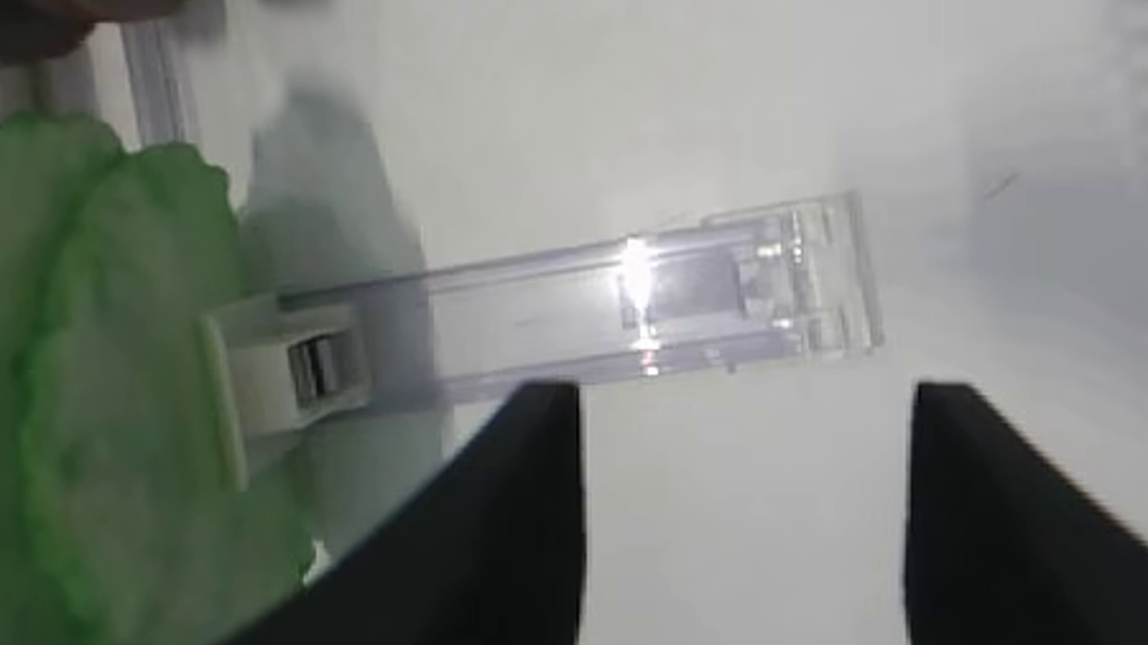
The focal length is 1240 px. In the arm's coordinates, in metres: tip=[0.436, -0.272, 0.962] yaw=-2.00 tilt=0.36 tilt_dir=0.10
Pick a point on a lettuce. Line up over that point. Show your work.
Lettuce: pixel (54, 401)
Going straight down, the gripper lands at: (877, 259)
Error right in the picture ≈ -0.136 m
Error up in the picture ≈ -0.017 m
Picture right, in the arm's axes = (cos(yaw), sin(yaw)) = (cos(-2.00), sin(-2.00)) = (-0.416, -0.909)
Picture up, in the arm's axes = (-sin(yaw), cos(yaw)) = (0.909, -0.416)
Move = error right · picture right + error up · picture up = -0.136 · (-0.416, -0.909) + (-0.017) · (0.909, -0.416) = (0.041, 0.131) m
Target = tip + move = (0.436, -0.272) + (0.041, 0.131) = (0.477, -0.141) m
Length of the move = √(0.041² + 0.131²) = 0.137 m
Lined up already (within 0.02 m)? 0.137 ≥ 0.02, so no
